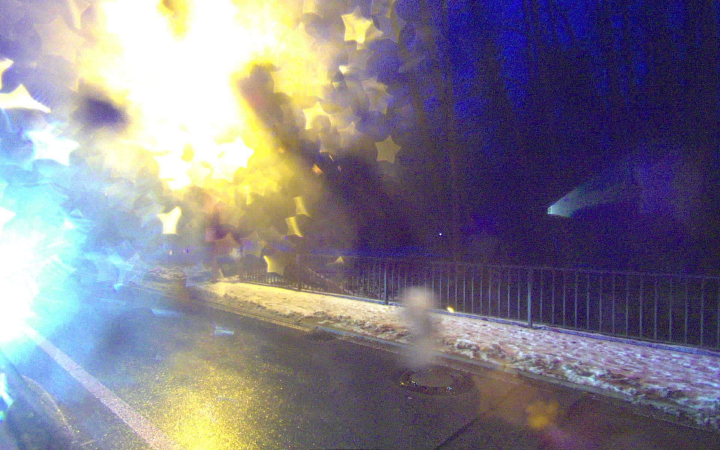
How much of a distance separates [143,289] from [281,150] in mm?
7411

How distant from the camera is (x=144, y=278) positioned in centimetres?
1313

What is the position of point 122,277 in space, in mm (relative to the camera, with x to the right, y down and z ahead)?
(-8070, 1827, 13003)

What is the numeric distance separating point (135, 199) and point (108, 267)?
57499 mm

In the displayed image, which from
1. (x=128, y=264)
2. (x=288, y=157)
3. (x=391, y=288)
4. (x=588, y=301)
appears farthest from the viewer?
(x=588, y=301)

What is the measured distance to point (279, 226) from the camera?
233 ft

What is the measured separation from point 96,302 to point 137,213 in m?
66.8

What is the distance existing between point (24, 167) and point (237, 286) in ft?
154

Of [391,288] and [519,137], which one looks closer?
[391,288]

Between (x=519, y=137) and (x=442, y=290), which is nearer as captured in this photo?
(x=442, y=290)

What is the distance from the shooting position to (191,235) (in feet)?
151

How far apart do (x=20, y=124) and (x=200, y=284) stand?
152 feet

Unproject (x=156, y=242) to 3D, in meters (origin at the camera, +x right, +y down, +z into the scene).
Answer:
(-26.12, 2.45, 49.36)

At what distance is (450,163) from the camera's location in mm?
16960

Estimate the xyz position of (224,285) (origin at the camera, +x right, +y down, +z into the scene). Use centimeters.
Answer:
(-374, 173, 1077)

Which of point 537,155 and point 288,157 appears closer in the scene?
point 288,157

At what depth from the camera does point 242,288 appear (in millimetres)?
10173

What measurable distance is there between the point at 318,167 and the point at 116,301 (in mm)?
9729

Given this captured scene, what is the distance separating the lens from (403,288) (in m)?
14.6

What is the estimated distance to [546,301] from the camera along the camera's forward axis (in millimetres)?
17783

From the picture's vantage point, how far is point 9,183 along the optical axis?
1464 inches

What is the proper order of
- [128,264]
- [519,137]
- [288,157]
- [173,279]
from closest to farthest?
1. [173,279]
2. [288,157]
3. [128,264]
4. [519,137]

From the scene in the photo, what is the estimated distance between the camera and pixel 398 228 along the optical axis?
52018 mm
